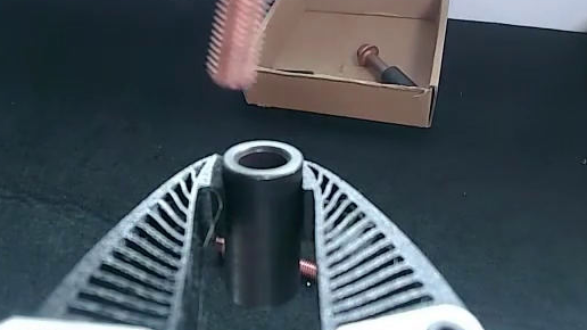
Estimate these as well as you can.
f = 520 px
What length does the dark sleeve have?
(1) 2 cm
(2) 8 cm
(3) 4 cm

(3)

Checking: how far is the cardboard box from my camera right now?
(1) 50 cm
(2) 13 cm
(3) 100 cm
(4) 25 cm

(1)

Is the dark sleeve's width under 0.8 cm?
(1) Yes
(2) No

(2)

What's the depth to the dark sleeve?
(1) 12 cm
(2) 5 cm
(3) 8 cm
(4) 3 cm

(1)

